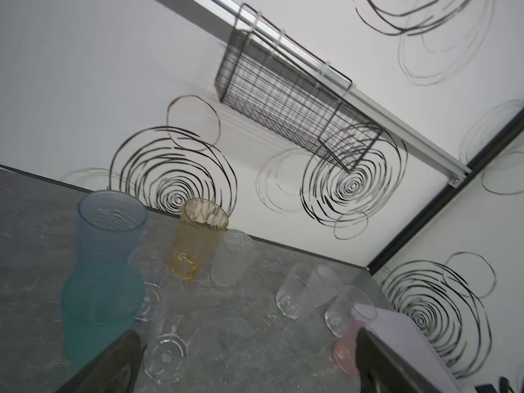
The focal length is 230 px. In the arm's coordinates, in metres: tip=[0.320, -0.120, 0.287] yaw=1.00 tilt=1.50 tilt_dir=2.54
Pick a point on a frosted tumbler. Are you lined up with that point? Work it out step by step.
Frosted tumbler: pixel (224, 270)
Where the gripper would land if lowered straight down: below the image
Error right in the image ~ 0.072 m
Error up in the image ~ 0.280 m
Image right, in the arm's axes = (cos(yaw), sin(yaw)) = (cos(1.00), sin(1.00)) = (0.540, 0.841)
Image up, in the arm's axes = (-sin(yaw), cos(yaw)) = (-0.841, 0.540)
Move = error right * image right + error up * image up = 0.072 * (0.540, 0.841) + 0.280 * (-0.841, 0.540) = (-0.197, 0.212) m
Target = tip + move = (0.320, -0.120) + (-0.197, 0.212) = (0.123, 0.092) m
Length of the move = sqrt((-0.197)**2 + 0.212**2) = 0.289 m
Lined up (within 0.02 m)? 0.289 >= 0.02, so no
